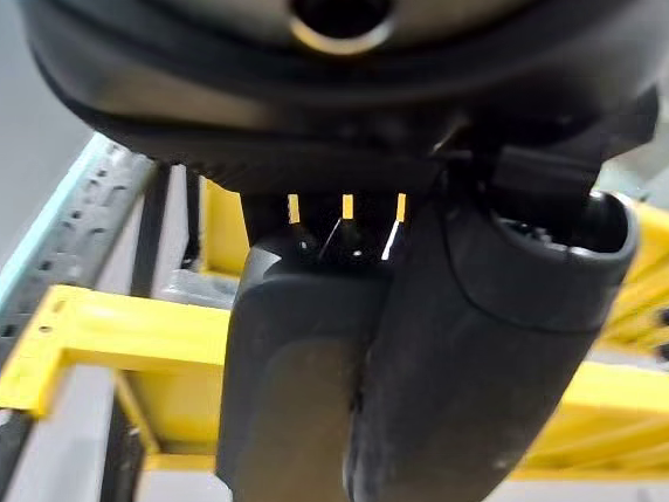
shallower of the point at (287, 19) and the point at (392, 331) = The point at (287, 19).
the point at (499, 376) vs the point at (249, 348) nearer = The point at (499, 376).
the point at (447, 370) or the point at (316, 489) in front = The point at (447, 370).
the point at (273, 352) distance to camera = 84 millimetres.
